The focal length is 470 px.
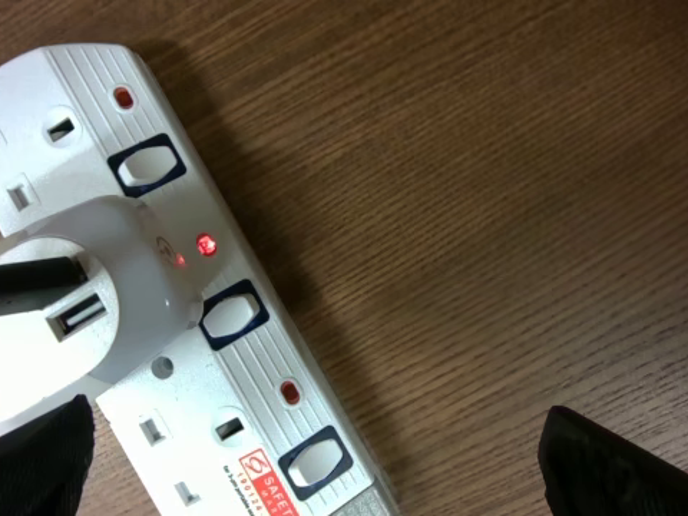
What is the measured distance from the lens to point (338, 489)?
148mm

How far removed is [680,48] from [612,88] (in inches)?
0.98

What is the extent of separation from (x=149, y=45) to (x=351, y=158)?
8.5 cm

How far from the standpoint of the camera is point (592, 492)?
3.20 inches

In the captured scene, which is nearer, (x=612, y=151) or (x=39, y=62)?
(x=39, y=62)

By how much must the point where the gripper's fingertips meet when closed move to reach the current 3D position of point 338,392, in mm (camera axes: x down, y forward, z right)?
(14, 74, 4)

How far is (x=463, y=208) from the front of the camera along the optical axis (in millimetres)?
165

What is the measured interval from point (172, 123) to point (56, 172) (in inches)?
1.55

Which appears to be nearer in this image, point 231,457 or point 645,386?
point 231,457

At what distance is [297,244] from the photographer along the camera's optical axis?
0.546ft

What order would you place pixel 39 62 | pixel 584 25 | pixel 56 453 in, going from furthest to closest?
pixel 584 25 > pixel 39 62 > pixel 56 453

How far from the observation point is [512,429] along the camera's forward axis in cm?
16.7

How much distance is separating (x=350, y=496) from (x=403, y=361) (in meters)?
0.048

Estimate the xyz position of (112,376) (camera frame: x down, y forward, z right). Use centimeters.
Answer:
(3.1, 11.9, -6.1)

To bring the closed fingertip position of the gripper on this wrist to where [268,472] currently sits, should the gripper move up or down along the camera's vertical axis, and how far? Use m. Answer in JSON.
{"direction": "down", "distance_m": 0.033}

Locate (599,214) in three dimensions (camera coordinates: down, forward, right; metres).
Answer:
(-0.015, 0.164, 0.087)

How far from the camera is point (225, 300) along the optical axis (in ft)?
0.476

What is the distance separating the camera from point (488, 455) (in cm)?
16.8

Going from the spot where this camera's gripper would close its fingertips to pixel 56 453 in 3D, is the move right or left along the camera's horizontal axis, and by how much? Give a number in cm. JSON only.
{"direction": "left", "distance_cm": 4.5}

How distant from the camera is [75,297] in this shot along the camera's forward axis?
112mm

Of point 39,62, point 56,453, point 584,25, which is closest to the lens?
point 56,453

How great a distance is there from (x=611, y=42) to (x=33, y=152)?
19.4 cm

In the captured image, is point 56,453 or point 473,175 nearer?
point 56,453

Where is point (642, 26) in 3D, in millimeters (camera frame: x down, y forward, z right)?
(-78, 161, 101)

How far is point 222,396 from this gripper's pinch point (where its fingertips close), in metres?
0.058

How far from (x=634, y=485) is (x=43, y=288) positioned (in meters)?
0.118

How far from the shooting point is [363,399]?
168 millimetres
